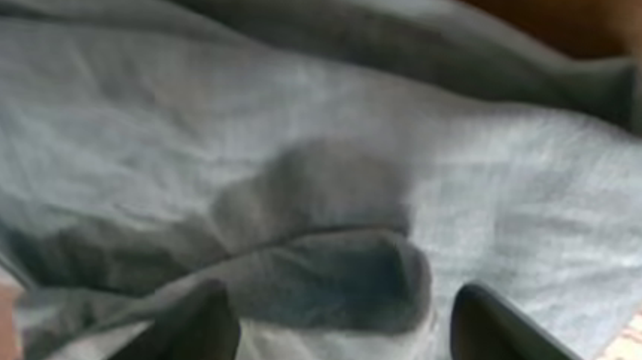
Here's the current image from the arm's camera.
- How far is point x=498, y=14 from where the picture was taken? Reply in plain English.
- Point x=498, y=14 sits 12.1 centimeters from the camera.
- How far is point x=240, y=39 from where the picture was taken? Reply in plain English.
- Point x=240, y=39 sits 11.5 centimeters from the camera.
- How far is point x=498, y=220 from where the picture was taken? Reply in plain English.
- Point x=498, y=220 sits 10.9 centimeters from the camera.
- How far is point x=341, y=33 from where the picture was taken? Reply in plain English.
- Point x=341, y=33 sits 12.0 centimeters from the camera.
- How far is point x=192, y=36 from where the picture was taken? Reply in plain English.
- Point x=192, y=36 sits 11.7 centimeters from the camera.
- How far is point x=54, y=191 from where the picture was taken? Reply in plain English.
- Point x=54, y=191 sits 13.8 centimeters from the camera.
